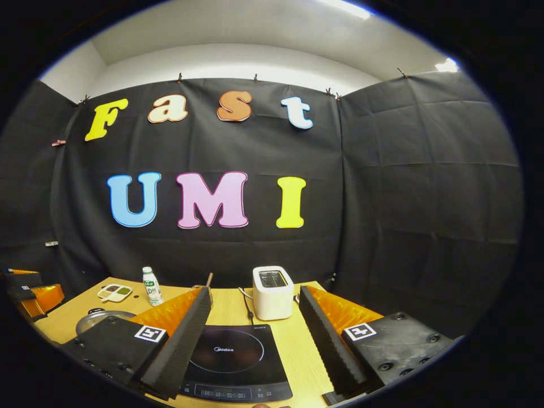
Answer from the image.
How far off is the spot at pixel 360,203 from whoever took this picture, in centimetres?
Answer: ~95.5 cm
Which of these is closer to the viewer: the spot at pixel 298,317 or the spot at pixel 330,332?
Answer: the spot at pixel 330,332
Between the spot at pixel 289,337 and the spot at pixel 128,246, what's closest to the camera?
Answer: the spot at pixel 289,337
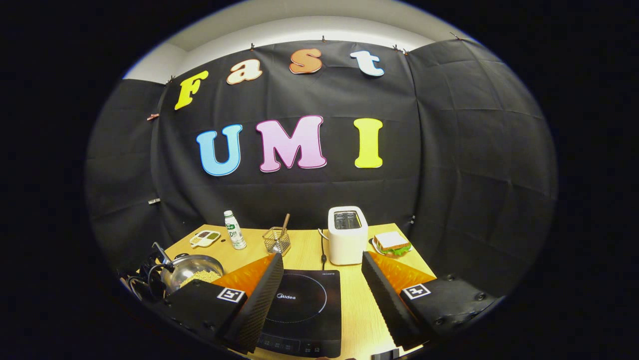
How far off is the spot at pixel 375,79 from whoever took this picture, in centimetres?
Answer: ~73.2 cm
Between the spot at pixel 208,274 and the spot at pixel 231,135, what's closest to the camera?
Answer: the spot at pixel 208,274
